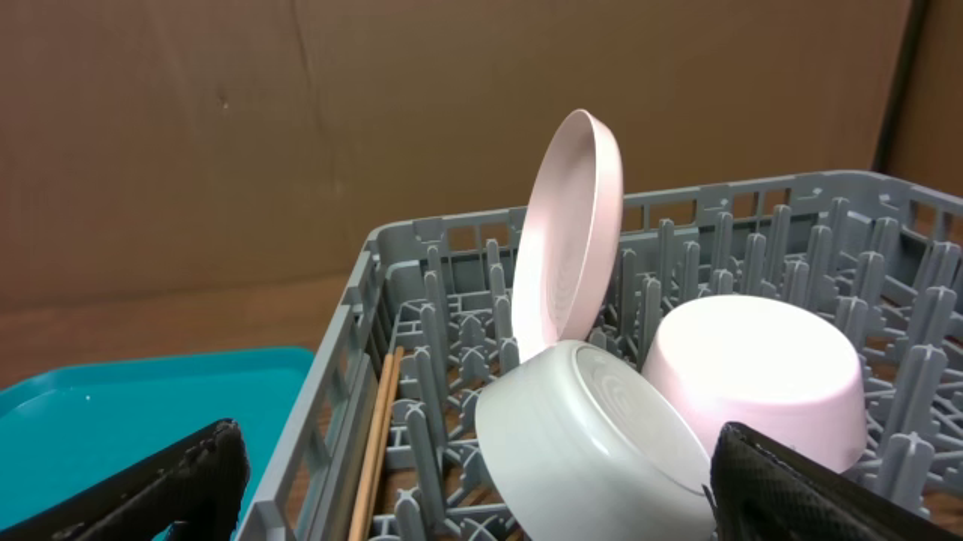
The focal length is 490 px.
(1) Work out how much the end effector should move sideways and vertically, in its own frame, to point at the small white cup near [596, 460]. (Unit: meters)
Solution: Right 0.04 m; down 0.06 m
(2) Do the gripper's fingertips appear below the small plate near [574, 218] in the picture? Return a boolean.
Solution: True
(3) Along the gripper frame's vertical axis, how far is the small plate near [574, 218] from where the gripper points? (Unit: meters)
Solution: Down 0.04 m
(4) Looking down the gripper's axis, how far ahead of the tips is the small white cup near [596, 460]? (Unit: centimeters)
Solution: Around 6 cm
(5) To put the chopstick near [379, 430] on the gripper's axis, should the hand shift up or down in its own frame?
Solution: Down
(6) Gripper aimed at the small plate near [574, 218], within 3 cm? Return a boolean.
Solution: False
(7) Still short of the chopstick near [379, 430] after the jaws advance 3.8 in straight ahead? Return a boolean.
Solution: True
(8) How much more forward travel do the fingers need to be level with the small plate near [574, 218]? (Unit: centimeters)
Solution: Around 27 cm
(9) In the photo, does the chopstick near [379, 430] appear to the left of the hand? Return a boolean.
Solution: True
